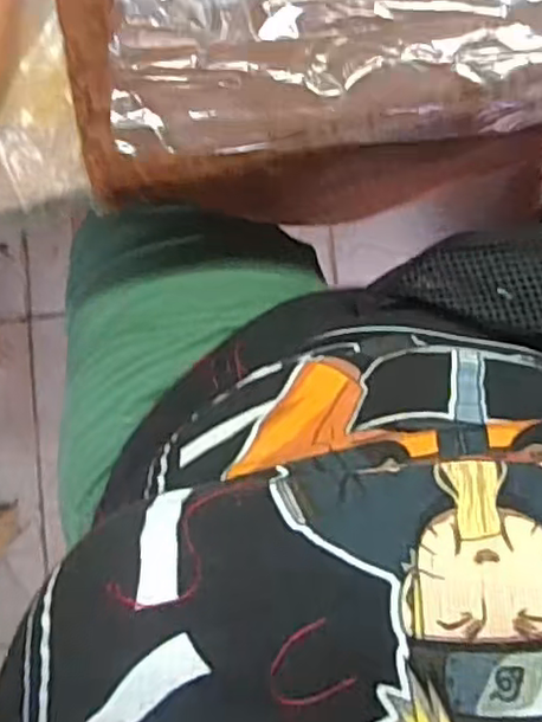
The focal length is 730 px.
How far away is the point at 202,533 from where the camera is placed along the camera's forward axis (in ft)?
0.735

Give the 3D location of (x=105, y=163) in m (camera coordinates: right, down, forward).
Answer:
(-0.079, -0.095, 0.338)

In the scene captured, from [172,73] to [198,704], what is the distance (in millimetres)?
250

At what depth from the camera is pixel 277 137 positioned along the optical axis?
330 mm

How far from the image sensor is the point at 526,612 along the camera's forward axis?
200 mm

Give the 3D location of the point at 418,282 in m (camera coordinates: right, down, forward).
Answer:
(0.076, -0.043, 0.379)

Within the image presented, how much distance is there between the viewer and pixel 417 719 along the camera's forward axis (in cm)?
19.1

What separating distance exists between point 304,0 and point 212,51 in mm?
50

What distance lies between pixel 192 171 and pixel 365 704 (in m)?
0.231

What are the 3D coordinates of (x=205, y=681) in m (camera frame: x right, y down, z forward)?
(-0.015, 0.071, 0.195)

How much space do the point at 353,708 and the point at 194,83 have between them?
0.825 ft

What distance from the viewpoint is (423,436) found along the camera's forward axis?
26.2 cm

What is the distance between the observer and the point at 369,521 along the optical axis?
0.218 meters

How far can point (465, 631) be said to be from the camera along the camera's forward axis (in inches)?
7.91

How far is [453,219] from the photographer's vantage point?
3.127ft

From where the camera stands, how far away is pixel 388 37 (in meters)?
0.317
